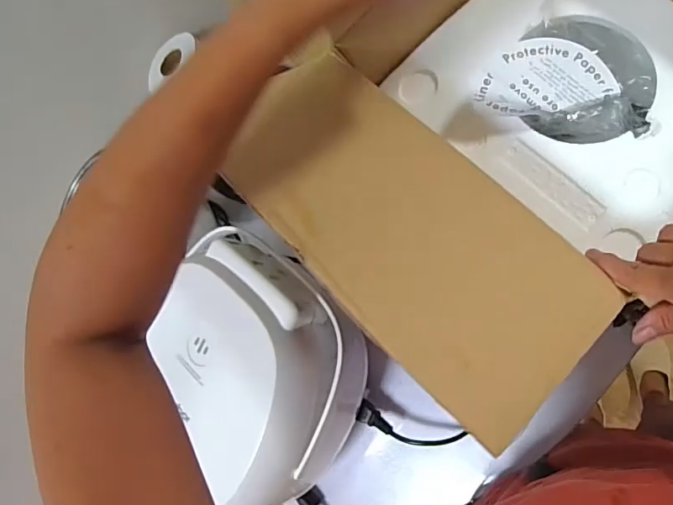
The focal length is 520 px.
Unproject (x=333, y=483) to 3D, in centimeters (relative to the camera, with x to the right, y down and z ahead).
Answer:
(-1.8, 27.9, 59.8)

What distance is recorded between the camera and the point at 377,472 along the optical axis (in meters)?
0.579

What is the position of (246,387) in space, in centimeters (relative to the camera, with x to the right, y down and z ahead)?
(-8.3, 11.1, 43.5)

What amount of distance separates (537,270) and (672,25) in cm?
29.2

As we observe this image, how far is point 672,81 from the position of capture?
0.365m

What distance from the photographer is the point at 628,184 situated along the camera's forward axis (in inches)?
14.65

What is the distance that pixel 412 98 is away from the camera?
1.537 feet

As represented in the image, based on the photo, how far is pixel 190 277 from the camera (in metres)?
0.473

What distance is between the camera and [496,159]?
16.59 inches

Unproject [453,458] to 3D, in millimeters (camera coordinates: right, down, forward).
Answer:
(124, 233, 545)

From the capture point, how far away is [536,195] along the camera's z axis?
403 millimetres

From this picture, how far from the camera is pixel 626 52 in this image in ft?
1.455

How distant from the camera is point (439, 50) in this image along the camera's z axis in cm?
46.3
